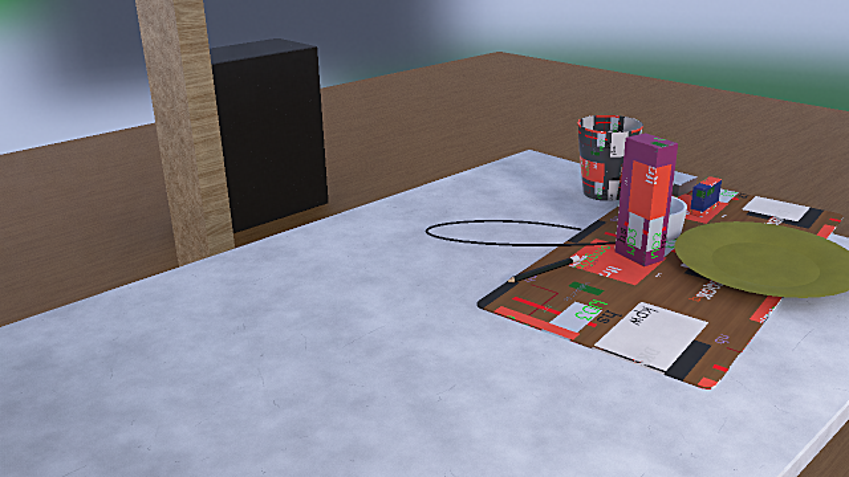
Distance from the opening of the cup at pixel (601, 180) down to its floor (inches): 4.4 inches
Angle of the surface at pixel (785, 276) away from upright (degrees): 90°
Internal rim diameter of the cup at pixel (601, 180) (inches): 3.7 inches
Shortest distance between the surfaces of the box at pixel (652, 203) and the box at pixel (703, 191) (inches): 6.1 inches
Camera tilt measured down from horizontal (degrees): 24°
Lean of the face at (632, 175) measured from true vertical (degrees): 0°
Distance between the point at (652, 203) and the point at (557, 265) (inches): 5.5 inches
